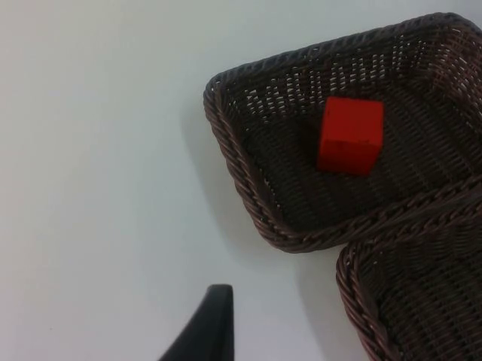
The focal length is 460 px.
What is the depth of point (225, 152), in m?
0.387
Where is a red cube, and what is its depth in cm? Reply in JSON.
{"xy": [352, 128], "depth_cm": 39.9}
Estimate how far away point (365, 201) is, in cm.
42.4
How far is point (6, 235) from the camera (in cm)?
41.7
